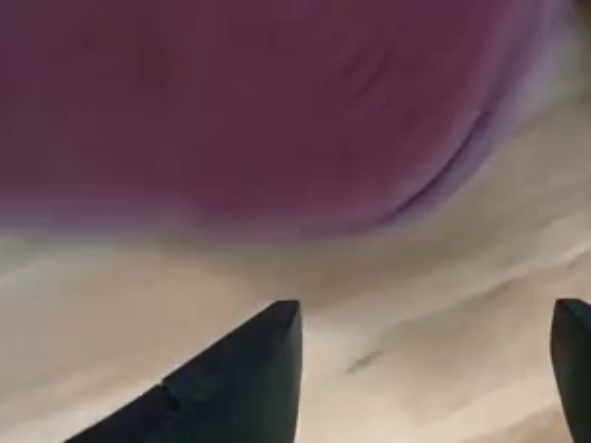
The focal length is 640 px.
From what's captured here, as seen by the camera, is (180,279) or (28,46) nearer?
(28,46)

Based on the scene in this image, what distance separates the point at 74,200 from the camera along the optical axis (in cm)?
14.1

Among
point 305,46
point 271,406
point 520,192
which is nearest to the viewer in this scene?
point 271,406

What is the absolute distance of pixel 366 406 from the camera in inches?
6.48

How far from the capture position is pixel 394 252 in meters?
0.15

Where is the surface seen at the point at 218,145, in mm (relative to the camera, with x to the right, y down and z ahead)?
(-15, -16, 135)

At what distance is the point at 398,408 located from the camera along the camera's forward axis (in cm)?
16.5

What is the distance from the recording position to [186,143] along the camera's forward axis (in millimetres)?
136

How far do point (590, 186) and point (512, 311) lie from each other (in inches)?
1.46

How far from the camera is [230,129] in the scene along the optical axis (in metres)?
0.13

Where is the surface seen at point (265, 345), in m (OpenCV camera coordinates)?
(-0.004, 0.016, 0.087)

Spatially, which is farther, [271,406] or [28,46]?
[28,46]

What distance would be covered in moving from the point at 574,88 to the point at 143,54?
0.318 feet

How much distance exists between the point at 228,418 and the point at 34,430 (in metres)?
0.11

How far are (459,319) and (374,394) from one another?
29mm

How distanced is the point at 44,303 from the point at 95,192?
30 mm

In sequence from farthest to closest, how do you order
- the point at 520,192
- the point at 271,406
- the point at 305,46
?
1. the point at 520,192
2. the point at 305,46
3. the point at 271,406

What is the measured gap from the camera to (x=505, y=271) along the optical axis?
0.513 feet

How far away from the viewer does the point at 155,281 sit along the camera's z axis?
0.15 metres

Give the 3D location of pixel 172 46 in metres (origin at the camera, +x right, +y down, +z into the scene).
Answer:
(-0.024, -0.035, 0.130)

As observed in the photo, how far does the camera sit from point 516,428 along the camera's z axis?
16.9 cm

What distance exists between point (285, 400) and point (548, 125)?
3.74 inches
